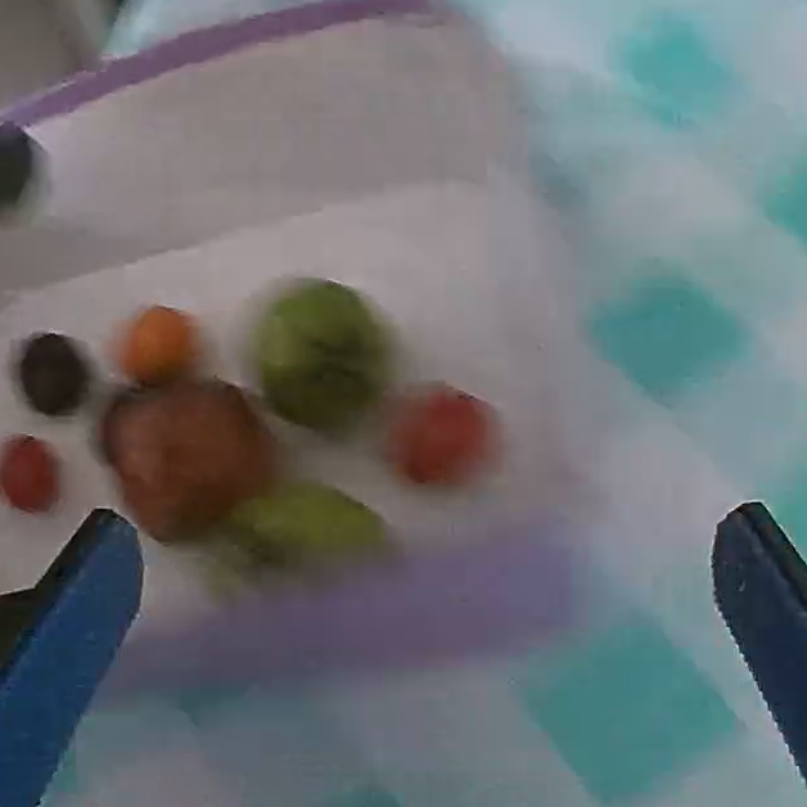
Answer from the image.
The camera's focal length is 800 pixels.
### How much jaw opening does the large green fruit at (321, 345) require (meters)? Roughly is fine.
I'd say 0.06 meters.

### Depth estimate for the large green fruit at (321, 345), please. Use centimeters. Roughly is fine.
Roughly 29 centimeters.

